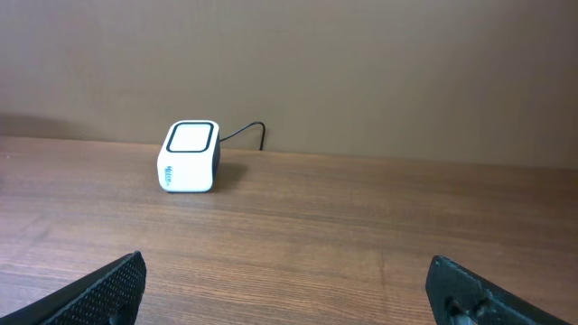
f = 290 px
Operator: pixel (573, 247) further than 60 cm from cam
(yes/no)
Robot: No.
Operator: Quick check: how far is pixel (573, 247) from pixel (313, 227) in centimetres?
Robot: 33.5 cm.
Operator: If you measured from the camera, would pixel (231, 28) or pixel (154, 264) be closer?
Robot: Pixel (154, 264).
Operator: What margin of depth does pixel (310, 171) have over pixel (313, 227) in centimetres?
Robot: 15.4 cm.
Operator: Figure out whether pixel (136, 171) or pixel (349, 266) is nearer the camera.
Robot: Pixel (349, 266).
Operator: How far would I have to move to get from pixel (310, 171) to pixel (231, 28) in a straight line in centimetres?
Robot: 30.8 cm.
